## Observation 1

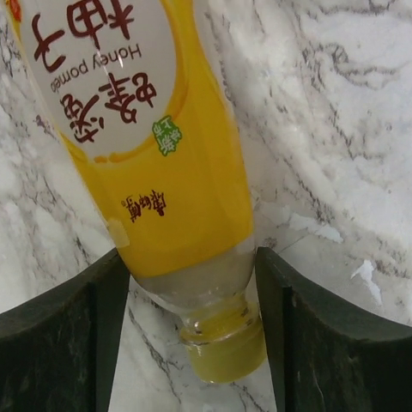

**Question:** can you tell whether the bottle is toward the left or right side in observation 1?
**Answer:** Left

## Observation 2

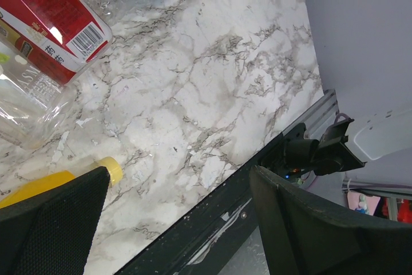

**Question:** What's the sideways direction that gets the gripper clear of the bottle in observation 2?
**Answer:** Right

